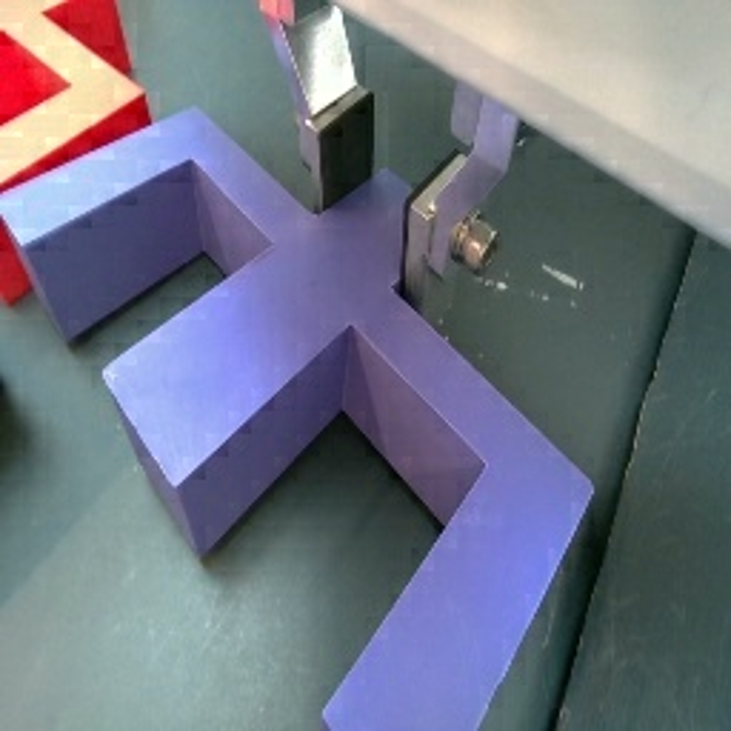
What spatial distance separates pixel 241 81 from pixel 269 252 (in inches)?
4.99

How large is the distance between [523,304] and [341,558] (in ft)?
0.336

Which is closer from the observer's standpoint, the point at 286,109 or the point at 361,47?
the point at 286,109

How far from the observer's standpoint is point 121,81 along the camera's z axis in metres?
0.160

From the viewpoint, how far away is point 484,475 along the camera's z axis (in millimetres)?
102

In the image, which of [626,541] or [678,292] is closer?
[626,541]

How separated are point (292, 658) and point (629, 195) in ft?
0.689

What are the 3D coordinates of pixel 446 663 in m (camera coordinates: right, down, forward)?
(0.017, 0.042, 0.082)

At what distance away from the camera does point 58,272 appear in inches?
5.24

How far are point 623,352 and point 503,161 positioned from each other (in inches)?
3.69

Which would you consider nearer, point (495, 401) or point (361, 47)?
point (495, 401)

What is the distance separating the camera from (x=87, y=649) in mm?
107

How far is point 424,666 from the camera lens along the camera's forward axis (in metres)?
0.081

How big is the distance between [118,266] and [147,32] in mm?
143

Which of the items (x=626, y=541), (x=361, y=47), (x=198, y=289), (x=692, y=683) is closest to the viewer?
(x=692, y=683)

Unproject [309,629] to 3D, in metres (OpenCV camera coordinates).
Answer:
(-0.012, 0.051, 0.114)

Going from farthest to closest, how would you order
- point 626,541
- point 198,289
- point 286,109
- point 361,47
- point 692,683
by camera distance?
point 361,47 > point 286,109 > point 198,289 > point 626,541 > point 692,683

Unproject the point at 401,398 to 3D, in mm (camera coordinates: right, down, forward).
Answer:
(11, 7, 117)

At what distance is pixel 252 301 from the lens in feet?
0.396

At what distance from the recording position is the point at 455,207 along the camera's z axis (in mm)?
115

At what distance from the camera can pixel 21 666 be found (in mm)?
105

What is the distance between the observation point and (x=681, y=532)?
113 mm

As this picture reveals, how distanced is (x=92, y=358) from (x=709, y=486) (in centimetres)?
18.3
